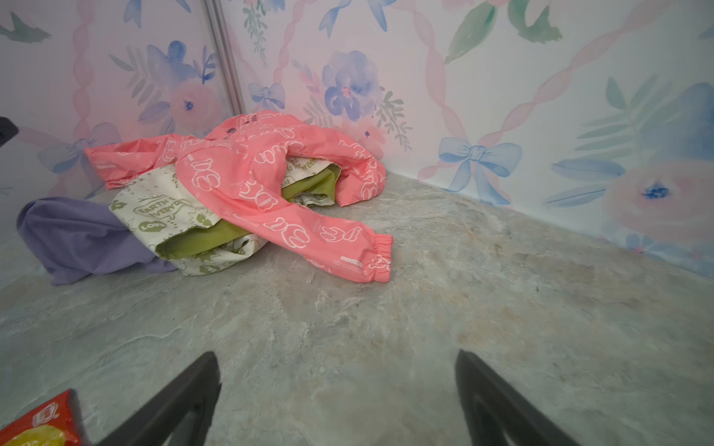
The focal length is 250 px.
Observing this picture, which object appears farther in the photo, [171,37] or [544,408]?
[171,37]

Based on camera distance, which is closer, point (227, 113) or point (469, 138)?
point (469, 138)

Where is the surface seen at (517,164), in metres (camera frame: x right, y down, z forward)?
(0.330, -0.100, 0.460)

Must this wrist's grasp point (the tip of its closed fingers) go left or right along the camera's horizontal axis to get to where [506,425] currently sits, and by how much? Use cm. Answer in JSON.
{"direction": "right", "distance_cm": 4.1}

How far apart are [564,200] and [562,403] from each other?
0.332 meters

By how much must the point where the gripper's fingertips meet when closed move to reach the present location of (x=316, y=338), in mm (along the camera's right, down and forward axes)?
(-26, 84, 213)

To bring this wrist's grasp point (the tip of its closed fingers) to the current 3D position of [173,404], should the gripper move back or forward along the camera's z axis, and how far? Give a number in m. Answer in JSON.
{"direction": "back", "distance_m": 0.019}

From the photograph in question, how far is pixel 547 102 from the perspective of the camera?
394 mm

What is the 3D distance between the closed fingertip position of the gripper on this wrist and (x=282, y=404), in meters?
0.216

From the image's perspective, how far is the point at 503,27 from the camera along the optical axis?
0.379 meters

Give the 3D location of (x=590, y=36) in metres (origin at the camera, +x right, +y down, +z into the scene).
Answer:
(0.340, -0.235, 0.337)

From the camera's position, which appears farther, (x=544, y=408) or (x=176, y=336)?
(x=176, y=336)

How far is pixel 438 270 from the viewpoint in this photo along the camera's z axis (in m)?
0.379

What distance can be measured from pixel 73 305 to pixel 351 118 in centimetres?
58.5

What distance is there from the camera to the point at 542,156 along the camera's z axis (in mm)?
433

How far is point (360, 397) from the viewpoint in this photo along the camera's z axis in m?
0.263

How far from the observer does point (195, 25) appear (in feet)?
2.090

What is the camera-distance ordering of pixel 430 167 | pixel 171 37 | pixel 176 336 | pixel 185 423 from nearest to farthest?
pixel 185 423
pixel 176 336
pixel 430 167
pixel 171 37

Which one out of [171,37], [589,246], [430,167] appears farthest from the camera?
[171,37]

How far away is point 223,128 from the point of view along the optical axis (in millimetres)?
629

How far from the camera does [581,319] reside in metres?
0.321

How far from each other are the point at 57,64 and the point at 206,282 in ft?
1.632

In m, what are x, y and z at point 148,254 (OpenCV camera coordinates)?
(-0.273, 0.044, 0.360)

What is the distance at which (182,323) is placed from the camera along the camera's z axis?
12.79 inches

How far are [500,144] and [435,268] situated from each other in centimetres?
26.2

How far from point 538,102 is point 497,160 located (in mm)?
105

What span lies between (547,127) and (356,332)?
43.3cm
